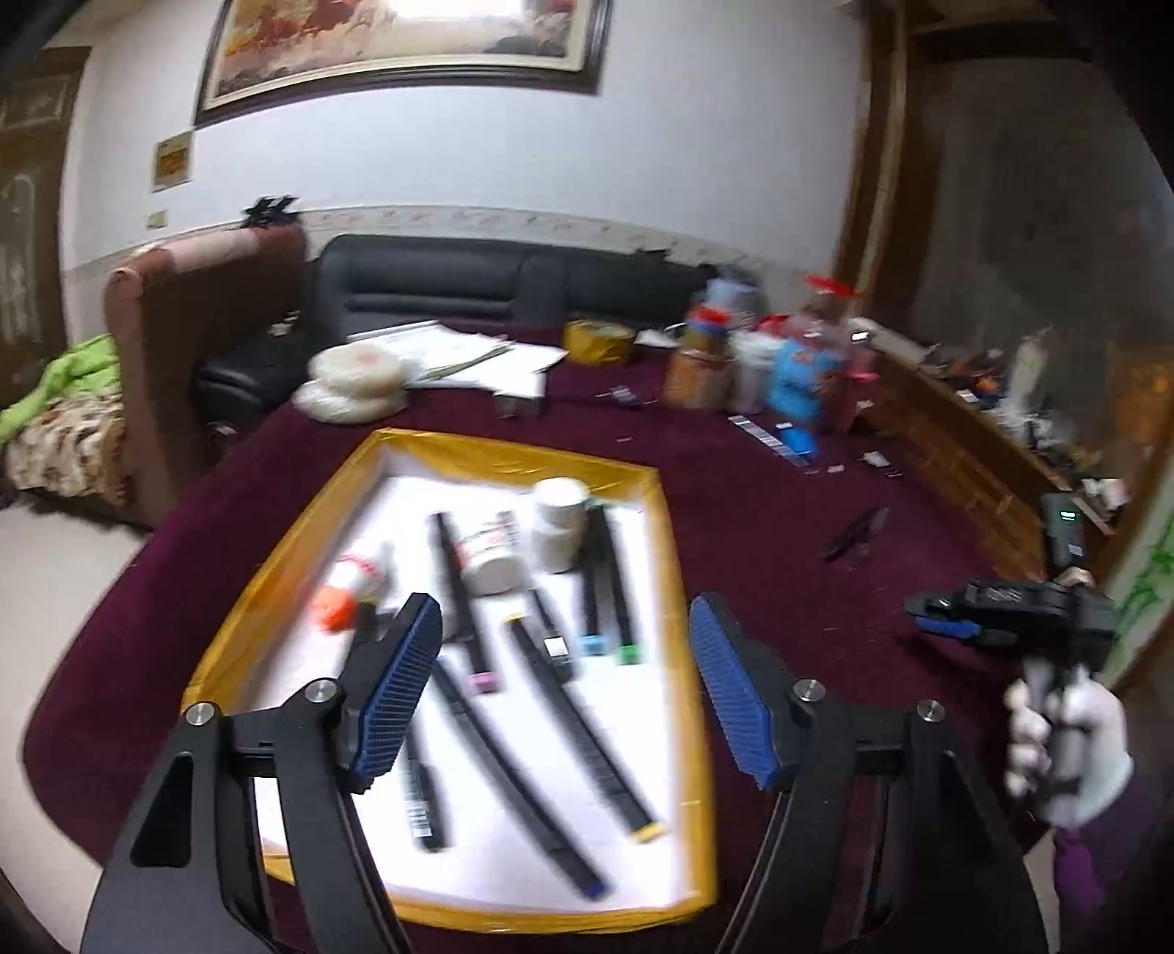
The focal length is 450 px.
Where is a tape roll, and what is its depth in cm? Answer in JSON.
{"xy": [593, 343], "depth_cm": 67.3}
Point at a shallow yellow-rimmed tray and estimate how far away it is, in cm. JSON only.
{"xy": [266, 650], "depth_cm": 19.5}
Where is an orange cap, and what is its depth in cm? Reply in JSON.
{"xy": [332, 607], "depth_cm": 22.5}
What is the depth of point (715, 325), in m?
0.54
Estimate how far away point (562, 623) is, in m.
0.26
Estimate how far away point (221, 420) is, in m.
1.07
